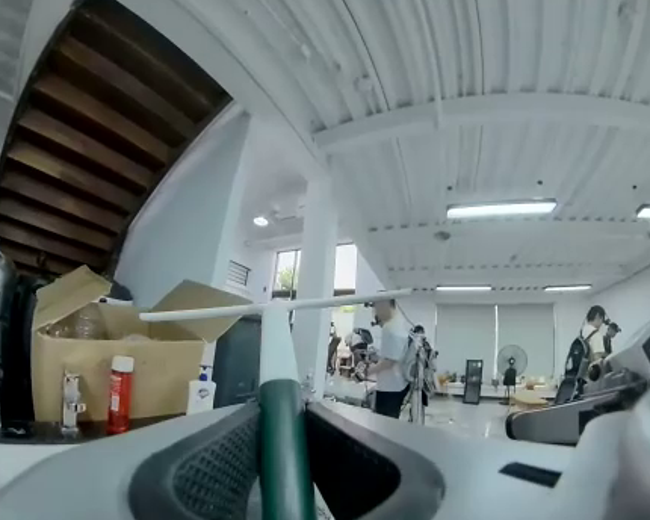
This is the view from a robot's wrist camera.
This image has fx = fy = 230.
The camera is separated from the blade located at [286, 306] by 15.2 cm.
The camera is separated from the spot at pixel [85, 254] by 155.9 cm.
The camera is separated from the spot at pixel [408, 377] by 170.0 cm.
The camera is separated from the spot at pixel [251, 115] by 149.3 cm.
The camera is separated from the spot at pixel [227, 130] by 159.4 cm.
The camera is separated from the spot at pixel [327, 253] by 188.6 cm.
